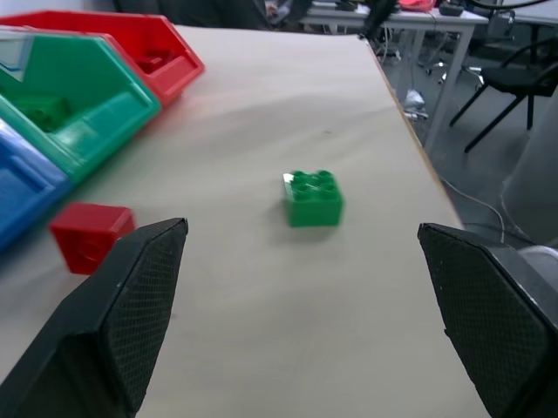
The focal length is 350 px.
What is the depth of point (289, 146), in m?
0.296
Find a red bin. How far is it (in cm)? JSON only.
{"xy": [163, 73], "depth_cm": 31.0}
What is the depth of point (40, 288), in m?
0.164
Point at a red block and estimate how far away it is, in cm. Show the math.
Position in the image: (85, 230)
Edges: (63, 256), (110, 206)
Apparent span = √((110 - 63)² + (256 - 206)²) = 69 px
True span ≈ 3.2 cm
Distance from the camera = focal length · true span / apparent span = 350 · 3.2 / 69 = 16.2 cm
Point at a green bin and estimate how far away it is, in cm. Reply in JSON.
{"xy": [61, 109], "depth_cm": 28.0}
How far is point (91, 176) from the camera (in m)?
0.247
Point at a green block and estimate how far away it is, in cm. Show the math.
Position in the image: (312, 193)
Edges: (285, 199), (341, 197)
Apparent span = √((341 - 285)² + (199 - 197)²) = 56 px
True span ≈ 3.4 cm
Distance from the camera = focal length · true span / apparent span = 350 · 3.4 / 56 = 21.2 cm
